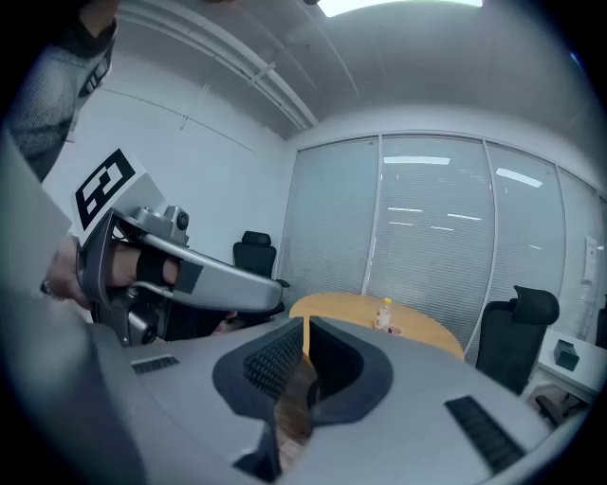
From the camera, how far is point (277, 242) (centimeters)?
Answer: 187.7cm
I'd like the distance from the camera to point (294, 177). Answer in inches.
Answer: 71.3in
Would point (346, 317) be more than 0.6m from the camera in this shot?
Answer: yes
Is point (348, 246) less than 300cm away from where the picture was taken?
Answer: yes
